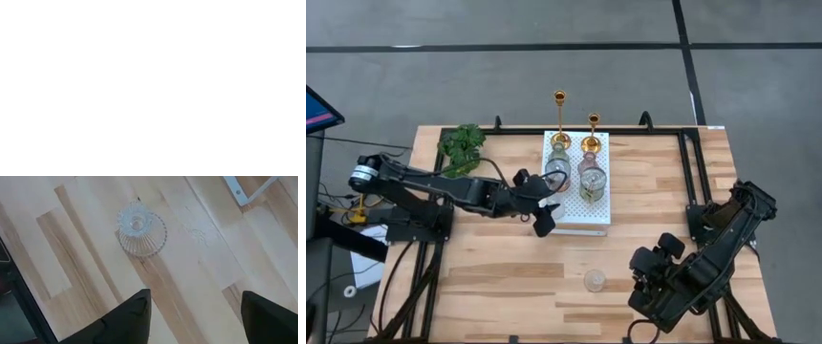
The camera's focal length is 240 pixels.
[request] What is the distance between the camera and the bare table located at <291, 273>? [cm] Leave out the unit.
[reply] 32.4
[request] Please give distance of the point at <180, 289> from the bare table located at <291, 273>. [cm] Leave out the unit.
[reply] 16.5
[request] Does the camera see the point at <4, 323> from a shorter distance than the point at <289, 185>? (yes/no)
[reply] No
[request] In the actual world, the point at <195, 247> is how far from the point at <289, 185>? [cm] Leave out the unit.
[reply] 17.7
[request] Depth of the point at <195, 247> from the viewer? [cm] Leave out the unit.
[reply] 33.9
